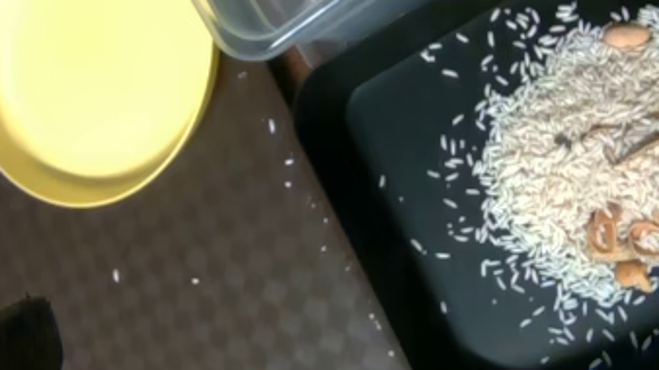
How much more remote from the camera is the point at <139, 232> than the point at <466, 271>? 7.4cm
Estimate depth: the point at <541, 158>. 27.7cm
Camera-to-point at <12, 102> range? 39.7cm
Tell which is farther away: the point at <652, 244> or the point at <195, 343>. the point at <195, 343>
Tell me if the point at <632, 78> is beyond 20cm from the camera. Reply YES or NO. YES
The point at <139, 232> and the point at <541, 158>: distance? 22.7cm
